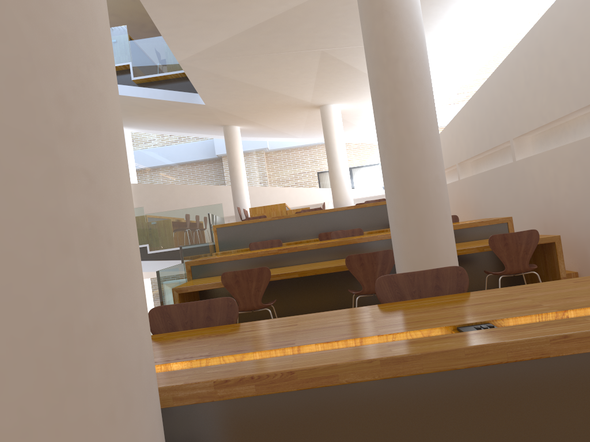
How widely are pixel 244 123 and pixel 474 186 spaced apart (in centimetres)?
671

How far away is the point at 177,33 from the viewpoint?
19.9 feet

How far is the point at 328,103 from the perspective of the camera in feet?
34.4

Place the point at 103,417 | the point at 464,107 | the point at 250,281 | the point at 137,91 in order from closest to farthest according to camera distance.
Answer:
1. the point at 103,417
2. the point at 250,281
3. the point at 464,107
4. the point at 137,91

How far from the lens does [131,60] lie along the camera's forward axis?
10.5m

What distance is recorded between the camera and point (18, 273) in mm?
773

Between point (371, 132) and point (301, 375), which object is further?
point (371, 132)

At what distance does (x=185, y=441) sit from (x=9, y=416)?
526 millimetres

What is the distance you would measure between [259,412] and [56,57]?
2.81ft

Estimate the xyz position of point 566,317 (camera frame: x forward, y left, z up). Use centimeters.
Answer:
(140, -74, -26)

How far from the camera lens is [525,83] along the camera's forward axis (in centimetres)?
539

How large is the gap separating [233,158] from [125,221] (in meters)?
12.2

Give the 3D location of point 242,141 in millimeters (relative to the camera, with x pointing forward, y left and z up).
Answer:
(15130, 1544, 2363)

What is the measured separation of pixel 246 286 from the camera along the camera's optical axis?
395 centimetres

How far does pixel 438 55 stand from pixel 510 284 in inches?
165

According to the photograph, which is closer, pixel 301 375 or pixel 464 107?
pixel 301 375

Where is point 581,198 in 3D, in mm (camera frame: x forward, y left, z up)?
(4622, -2588, 201)

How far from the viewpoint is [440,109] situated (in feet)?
29.7

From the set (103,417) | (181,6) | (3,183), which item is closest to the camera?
(3,183)

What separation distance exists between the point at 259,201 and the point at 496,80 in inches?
372

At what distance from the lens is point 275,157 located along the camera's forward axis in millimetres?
15094

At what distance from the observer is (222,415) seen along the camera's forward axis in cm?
120

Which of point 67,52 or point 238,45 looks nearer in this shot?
point 67,52
